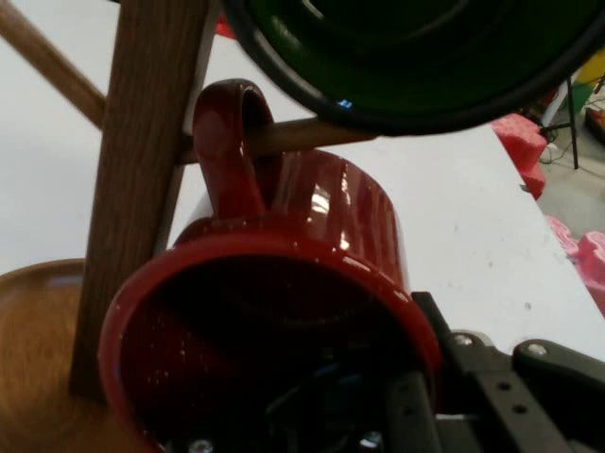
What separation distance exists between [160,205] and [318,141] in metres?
0.057

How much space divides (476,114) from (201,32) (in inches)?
3.04

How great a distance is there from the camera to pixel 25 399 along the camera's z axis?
0.237m

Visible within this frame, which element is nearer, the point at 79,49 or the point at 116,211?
the point at 116,211

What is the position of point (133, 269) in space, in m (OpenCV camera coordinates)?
(-0.059, 0.015, 0.201)

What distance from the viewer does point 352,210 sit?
15.1 centimetres

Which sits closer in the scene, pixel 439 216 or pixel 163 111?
pixel 163 111

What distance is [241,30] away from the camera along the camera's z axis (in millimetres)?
120

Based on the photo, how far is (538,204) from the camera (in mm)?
2037

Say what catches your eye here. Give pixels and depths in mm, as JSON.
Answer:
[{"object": "post", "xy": [143, 142], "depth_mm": 174}, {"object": "red mug", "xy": [312, 217], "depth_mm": 138}, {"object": "peg", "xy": [292, 138], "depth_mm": 172}]

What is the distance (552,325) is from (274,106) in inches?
13.56

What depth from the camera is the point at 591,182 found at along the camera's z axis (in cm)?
235.6

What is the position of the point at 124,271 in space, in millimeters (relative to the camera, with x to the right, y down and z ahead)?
(-63, 16, 202)

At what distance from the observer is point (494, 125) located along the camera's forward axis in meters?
0.897

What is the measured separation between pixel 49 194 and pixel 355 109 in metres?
0.301

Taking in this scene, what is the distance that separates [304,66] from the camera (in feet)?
0.427

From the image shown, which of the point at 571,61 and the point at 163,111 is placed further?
the point at 163,111

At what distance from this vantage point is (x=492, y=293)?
0.430 metres
